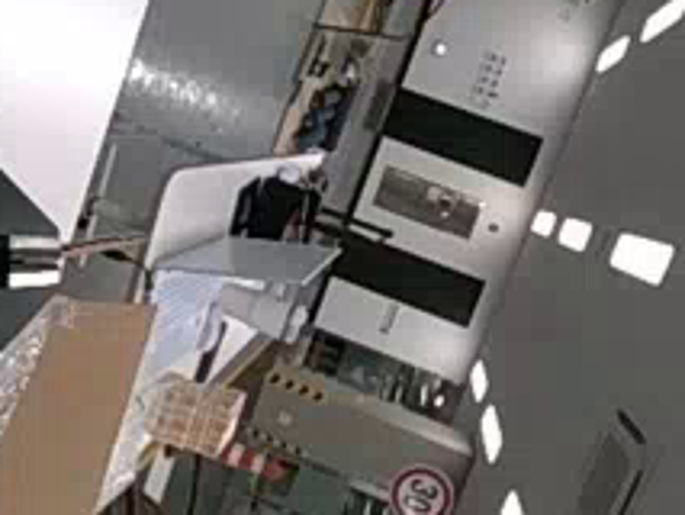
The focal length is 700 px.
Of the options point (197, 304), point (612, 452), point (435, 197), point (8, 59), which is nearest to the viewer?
point (8, 59)

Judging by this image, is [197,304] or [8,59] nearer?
[8,59]

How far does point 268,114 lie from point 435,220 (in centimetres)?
688.3

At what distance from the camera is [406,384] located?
1095.8 cm

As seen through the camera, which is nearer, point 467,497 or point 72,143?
point 72,143

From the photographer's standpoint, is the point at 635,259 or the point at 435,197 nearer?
the point at 635,259

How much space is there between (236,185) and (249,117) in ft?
8.614

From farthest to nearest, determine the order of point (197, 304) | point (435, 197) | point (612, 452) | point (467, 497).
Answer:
point (435, 197) > point (467, 497) > point (612, 452) > point (197, 304)

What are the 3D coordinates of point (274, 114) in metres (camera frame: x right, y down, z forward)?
(-0.422, -0.889, 4.326)

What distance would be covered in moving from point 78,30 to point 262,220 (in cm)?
109.3

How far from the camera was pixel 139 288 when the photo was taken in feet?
3.454

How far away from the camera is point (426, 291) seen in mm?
10860

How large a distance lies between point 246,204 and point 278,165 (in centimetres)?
17.6

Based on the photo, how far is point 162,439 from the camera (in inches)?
50.68

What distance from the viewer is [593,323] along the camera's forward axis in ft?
19.071

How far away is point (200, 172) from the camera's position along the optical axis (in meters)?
1.149

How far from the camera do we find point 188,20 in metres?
2.748

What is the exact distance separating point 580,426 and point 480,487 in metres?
2.475

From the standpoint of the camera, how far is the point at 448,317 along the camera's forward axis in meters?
10.824

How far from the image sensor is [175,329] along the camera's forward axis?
1.264 m

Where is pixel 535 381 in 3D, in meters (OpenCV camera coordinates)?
(1.918, 1.236, 6.936)

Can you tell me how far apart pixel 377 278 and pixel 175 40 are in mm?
8436

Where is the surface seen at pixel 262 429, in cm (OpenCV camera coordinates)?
(-99.1, 211.3, 851.8)
